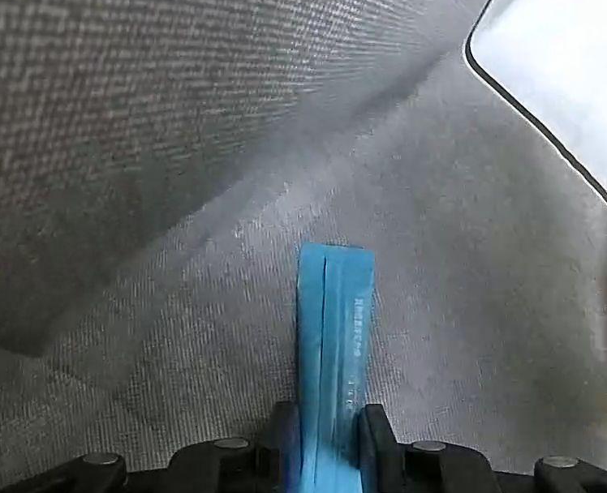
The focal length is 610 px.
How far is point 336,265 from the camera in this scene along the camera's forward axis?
18.2 cm

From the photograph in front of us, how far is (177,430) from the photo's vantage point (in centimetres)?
16.0

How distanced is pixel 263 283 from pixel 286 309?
0.011 meters

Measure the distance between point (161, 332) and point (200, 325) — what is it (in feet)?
0.039

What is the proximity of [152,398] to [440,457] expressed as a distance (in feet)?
0.301

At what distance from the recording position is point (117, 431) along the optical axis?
15.3 cm

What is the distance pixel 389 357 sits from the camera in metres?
0.192

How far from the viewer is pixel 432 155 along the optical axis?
23.2cm

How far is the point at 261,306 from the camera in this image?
184 mm

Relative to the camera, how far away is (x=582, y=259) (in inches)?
9.55

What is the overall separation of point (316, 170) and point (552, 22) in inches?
6.69

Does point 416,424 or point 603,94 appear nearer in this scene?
point 416,424

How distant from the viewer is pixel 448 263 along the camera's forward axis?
0.706 ft

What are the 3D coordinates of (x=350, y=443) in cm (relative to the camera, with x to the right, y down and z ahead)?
(1.2, 5.0, 14.8)

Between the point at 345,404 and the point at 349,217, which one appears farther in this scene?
the point at 349,217

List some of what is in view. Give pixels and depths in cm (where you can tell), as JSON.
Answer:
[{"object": "grey sofa seat", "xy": [155, 380], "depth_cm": 16.3}, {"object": "thin blue snack packet", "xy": [333, 348], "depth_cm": 16.4}, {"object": "grey sofa back cushion", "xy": [25, 15]}]

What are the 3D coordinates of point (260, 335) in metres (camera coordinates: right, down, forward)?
(-0.013, 0.027, 0.180)

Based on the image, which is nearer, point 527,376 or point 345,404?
point 345,404
